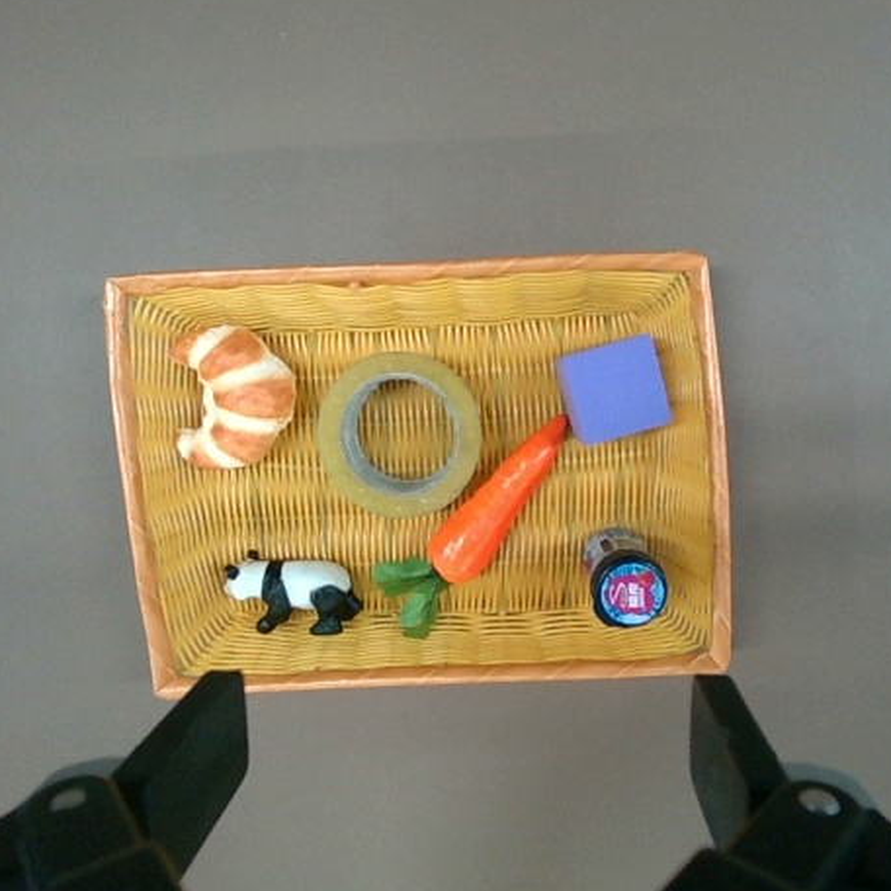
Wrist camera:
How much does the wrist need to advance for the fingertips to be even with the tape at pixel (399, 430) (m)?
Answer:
Roughly 0.400 m
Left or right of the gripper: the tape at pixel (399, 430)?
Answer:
Left
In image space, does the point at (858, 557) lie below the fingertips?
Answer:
No
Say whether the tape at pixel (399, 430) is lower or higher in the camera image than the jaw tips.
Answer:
Higher
